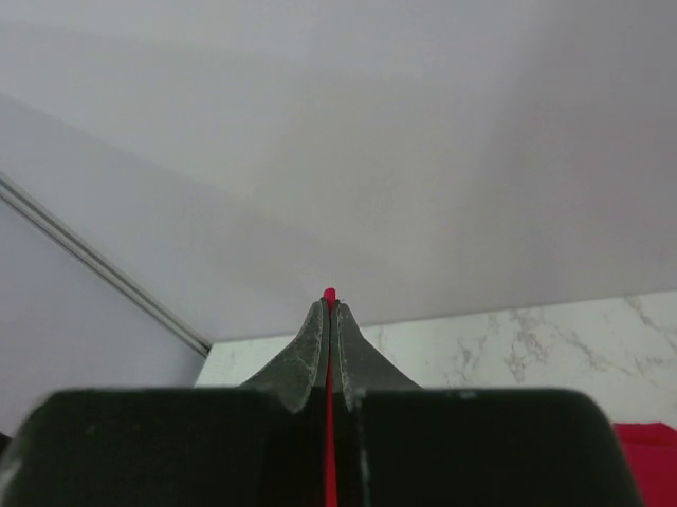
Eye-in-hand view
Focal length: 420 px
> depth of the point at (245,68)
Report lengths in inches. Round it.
Roughly 19 in from the viewpoint.
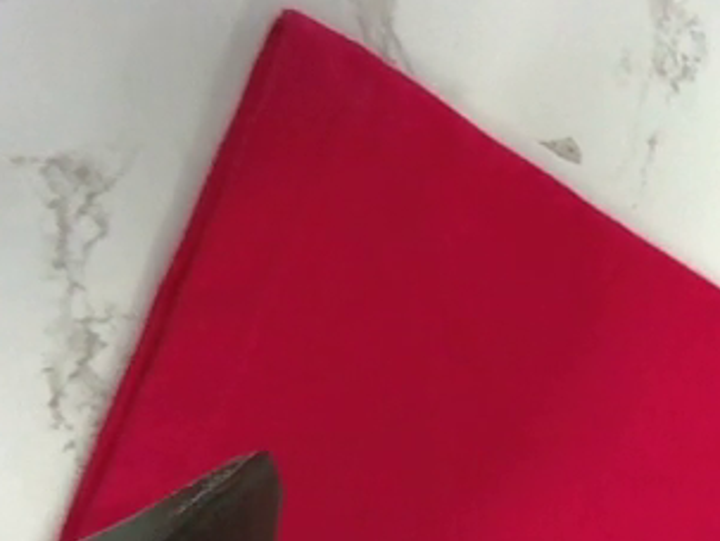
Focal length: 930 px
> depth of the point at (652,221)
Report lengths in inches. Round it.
Roughly 10 in from the viewpoint.
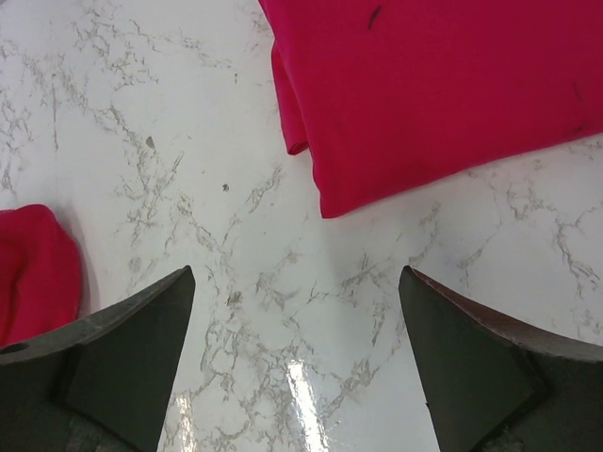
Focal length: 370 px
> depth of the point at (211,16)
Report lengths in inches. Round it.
Roughly 13 in from the viewpoint.
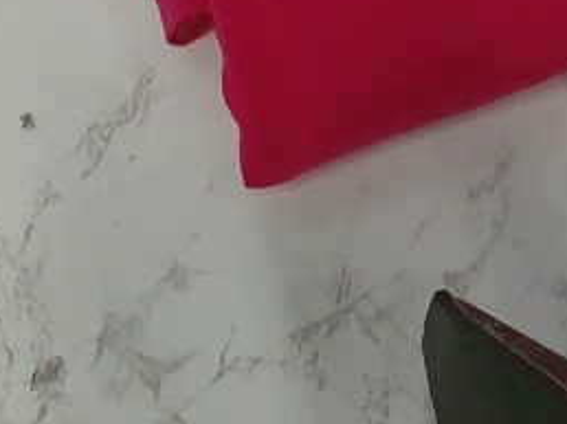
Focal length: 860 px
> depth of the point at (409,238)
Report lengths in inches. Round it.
Roughly 9 in from the viewpoint.
